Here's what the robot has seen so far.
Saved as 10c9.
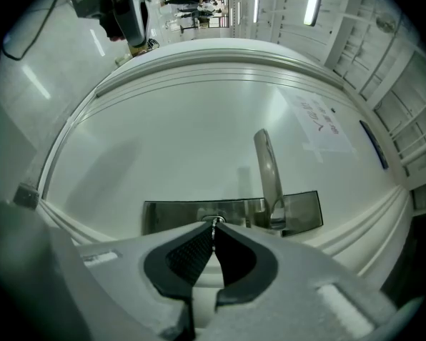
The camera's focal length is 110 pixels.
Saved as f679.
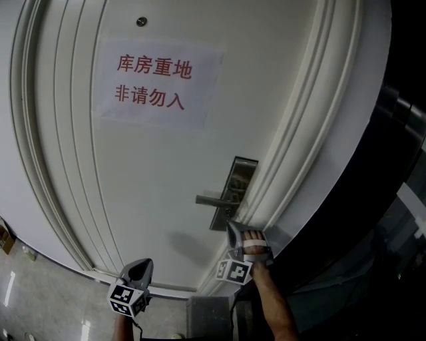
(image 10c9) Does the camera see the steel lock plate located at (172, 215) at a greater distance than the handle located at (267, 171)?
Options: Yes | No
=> Yes
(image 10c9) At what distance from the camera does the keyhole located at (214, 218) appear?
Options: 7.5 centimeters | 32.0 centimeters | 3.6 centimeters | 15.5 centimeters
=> 15.5 centimeters
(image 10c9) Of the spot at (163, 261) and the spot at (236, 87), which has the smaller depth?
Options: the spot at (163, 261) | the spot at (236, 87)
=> the spot at (163, 261)
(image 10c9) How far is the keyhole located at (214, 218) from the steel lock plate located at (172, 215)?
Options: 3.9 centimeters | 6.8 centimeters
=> 6.8 centimeters
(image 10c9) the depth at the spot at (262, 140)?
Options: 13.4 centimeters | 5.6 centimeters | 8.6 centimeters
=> 13.4 centimeters
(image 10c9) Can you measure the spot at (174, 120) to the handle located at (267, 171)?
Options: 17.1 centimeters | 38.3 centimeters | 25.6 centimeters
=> 25.6 centimeters
